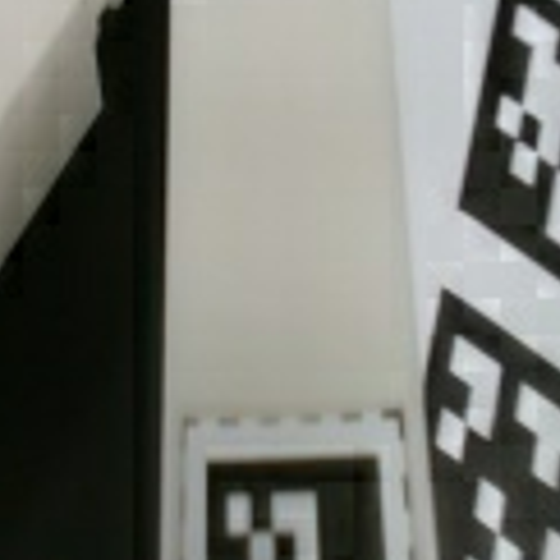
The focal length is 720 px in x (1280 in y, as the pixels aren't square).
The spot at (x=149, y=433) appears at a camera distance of 6.9 in.
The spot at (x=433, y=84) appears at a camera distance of 8.0 in.
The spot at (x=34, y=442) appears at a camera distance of 6.7 in.
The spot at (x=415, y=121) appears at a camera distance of 7.9 in.
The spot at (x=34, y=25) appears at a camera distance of 6.3 in.
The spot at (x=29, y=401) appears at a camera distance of 6.8 in.
